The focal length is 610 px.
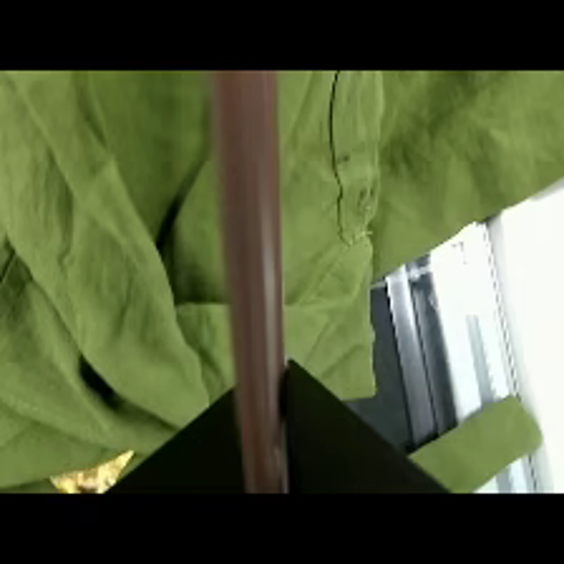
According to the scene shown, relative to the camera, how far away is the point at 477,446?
1.029 feet

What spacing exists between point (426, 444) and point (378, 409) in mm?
32

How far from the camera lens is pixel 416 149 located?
32.6 centimetres

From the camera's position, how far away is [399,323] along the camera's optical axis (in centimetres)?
32.0

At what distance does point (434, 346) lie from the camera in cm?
32.2

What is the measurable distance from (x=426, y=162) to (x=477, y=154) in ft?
0.09

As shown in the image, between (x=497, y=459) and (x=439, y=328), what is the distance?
0.07 meters

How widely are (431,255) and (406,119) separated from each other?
7.5 cm

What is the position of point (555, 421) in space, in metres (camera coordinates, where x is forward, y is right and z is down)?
(0.326, 0.157, 0.070)

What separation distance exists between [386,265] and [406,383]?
0.06m

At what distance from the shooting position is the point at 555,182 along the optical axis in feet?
1.05

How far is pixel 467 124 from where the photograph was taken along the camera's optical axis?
0.32 meters

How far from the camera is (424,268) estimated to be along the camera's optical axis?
327mm

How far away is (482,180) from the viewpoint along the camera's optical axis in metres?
0.32

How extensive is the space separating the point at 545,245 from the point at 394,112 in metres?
0.11

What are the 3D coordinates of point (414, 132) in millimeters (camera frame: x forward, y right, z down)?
(326, 81, -86)

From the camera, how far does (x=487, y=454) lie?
0.31m

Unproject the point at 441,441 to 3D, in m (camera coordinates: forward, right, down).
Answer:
(0.311, 0.092, 0.077)
